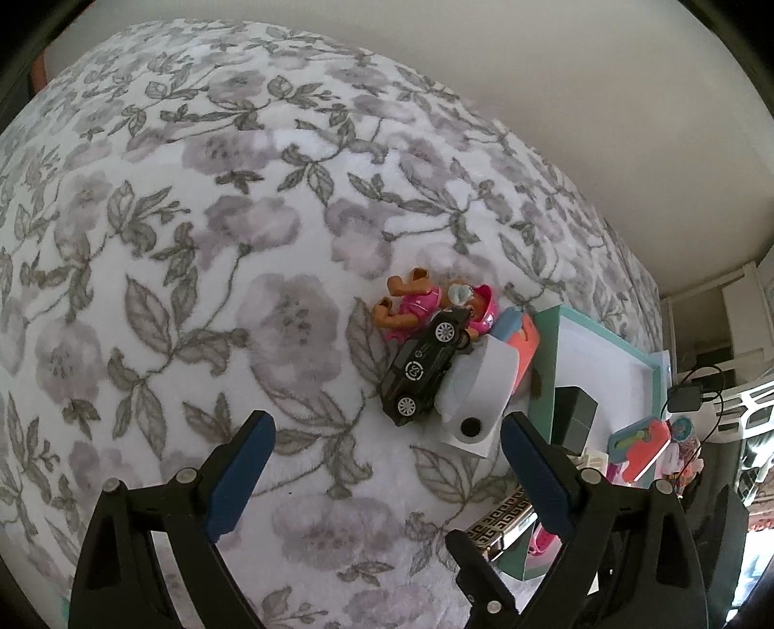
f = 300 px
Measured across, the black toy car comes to 1 inch.
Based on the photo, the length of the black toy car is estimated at 3 inches.
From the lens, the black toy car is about 6 inches away.
